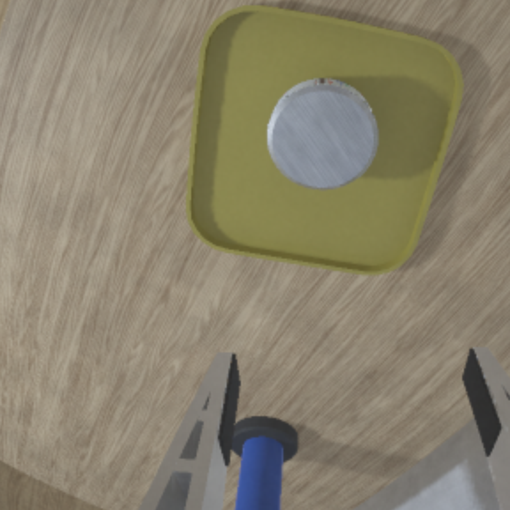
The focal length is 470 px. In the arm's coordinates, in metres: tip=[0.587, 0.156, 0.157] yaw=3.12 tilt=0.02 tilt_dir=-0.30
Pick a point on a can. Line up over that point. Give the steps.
Can: at (323, 135)
Spot straight below the gripper: (335, 126)
Gap right in the picture ≈ -0.009 m
Gap up in the picture ≈ -0.007 m
Picture right, in the arm's axes = (cos(yaw), sin(yaw)) = (cos(3.12), sin(3.12)) = (-1.000, 0.022)
Picture up, in the arm's axes = (-sin(yaw), cos(yaw)) = (-0.022, -1.000)
Move = gap right * picture right + gap up * picture up = -0.009 * (-1.000, 0.022) + (-0.007) * (-0.022, -1.000) = (0.009, 0.007) m
Goal = tip + move = (0.587, 0.156) + (0.009, 0.007) = (0.596, 0.163) m
Distance to move = sqrt(0.009^2 + 0.007^2) = 0.011 m
Lined up already (within 0.02 m)? 0.011 < 0.02, so yes
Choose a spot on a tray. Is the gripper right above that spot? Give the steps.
Tray: at (287, 213)
Spot straight below the gripper: (335, 126)
Gap right in the picture ≈ -0.040 m
Gap up in the picture ≈ -0.091 m
Picture right, in the arm's axes = (cos(yaw), sin(yaw)) = (cos(3.12), sin(3.12)) = (-1.000, 0.022)
Picture up, in the arm's axes = (-sin(yaw), cos(yaw)) = (-0.022, -1.000)
Move = gap right * picture right + gap up * picture up = -0.040 * (-1.000, 0.022) + (-0.091) * (-0.022, -1.000) = (0.042, 0.090) m
Goal = tip + move = (0.587, 0.156) + (0.042, 0.090) = (0.629, 0.246) m
Distance to move = sqrt(0.042^2 + 0.090^2) = 0.099 m
Lined up (within 0.02 m)? 0.099 >= 0.02, so no
